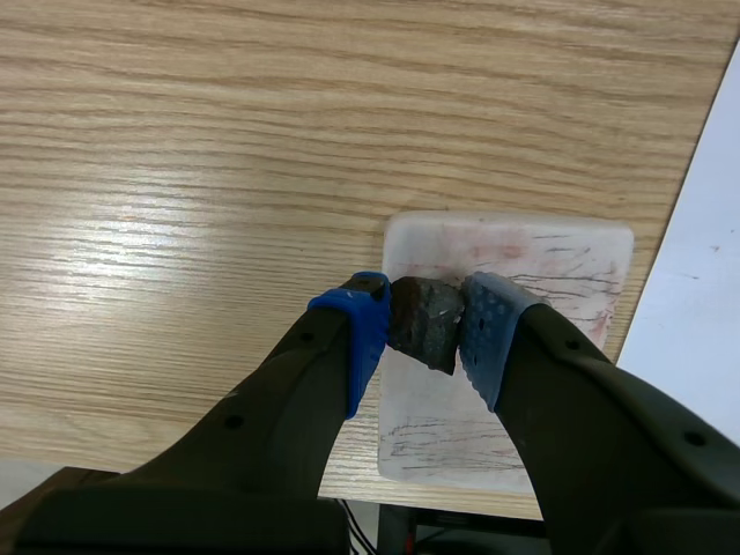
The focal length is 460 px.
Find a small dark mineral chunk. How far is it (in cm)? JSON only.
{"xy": [422, 324], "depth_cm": 13.9}
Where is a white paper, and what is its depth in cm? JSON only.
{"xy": [705, 254], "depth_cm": 12.2}
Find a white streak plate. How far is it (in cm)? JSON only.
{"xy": [555, 260], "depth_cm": 11.5}
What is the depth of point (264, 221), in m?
0.13
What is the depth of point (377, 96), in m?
0.11
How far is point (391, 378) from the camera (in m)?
0.14
